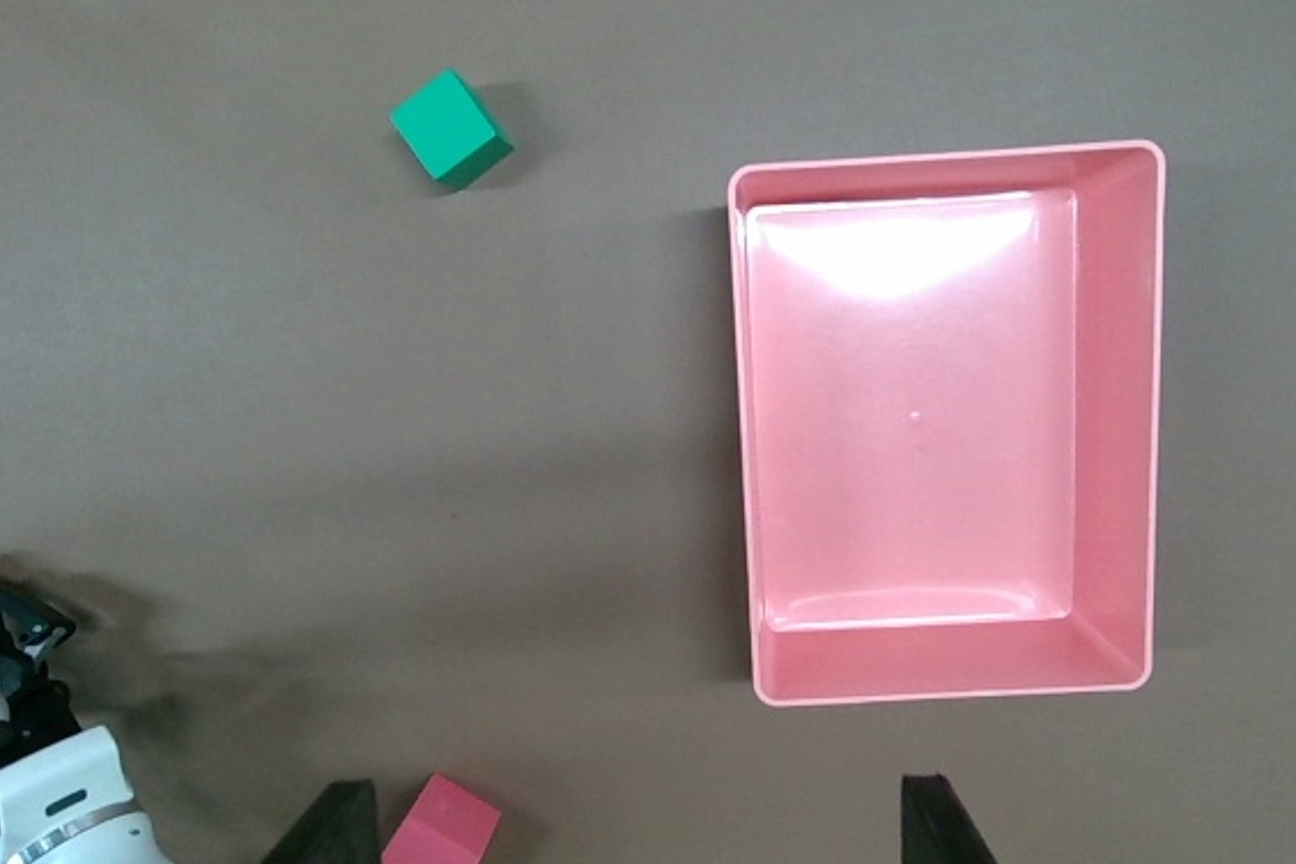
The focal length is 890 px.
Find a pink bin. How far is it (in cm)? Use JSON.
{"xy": [1120, 403], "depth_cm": 54.5}
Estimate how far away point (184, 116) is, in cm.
59.2
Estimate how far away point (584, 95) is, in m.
0.58
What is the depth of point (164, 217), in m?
0.60
